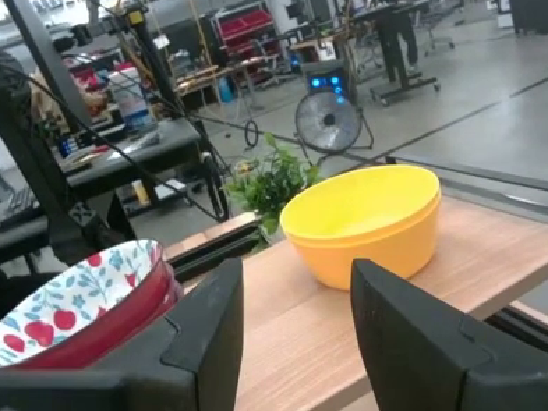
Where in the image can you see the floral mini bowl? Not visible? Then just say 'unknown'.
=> (x=87, y=308)
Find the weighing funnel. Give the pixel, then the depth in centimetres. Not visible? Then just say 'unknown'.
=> unknown
